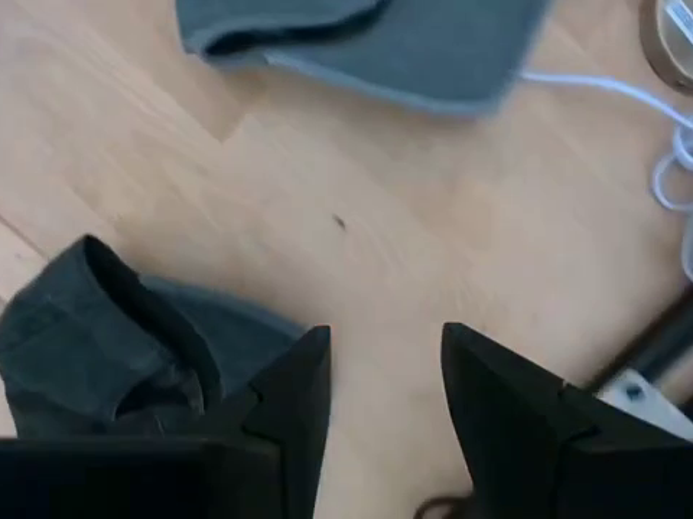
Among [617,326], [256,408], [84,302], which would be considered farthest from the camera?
[617,326]

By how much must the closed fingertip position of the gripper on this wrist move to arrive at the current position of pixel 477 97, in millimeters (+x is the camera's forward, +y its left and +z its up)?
(148, -63, 108)

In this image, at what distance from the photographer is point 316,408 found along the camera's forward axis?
0.08 metres

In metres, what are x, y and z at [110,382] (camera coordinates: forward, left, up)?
(0.293, 0.151, -0.079)

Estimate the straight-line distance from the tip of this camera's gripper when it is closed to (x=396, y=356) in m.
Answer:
0.22

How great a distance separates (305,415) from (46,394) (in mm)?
299

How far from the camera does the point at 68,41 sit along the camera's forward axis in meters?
0.30

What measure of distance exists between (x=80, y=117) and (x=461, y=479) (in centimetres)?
36.3

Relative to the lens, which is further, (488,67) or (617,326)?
(617,326)

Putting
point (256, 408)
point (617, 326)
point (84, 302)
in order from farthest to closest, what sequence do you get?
point (617, 326), point (84, 302), point (256, 408)

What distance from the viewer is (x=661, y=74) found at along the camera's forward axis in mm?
283

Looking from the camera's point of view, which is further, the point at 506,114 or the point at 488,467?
the point at 506,114

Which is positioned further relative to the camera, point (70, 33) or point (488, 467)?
point (70, 33)

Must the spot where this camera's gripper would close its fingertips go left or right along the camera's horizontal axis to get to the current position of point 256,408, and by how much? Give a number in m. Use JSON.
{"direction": "left", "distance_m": 0.021}

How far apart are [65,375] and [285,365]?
10.75 inches

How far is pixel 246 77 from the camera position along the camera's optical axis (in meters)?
0.30

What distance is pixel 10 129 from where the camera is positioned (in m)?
0.31

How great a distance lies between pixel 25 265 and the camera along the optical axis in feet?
1.06

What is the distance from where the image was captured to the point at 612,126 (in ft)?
0.95

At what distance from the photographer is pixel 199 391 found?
12.25 inches

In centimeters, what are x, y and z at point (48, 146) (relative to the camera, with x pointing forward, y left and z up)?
(31.0, 20.2, 7.7)

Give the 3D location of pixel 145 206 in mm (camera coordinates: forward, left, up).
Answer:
(313, 137, 36)

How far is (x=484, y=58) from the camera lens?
0.884ft

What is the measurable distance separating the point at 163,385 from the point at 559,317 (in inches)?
10.51

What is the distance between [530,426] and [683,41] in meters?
0.31

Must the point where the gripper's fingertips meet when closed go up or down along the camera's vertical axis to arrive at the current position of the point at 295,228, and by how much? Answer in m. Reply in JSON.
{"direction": "up", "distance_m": 0.040}

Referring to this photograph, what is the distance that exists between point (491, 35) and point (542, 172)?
8.9cm
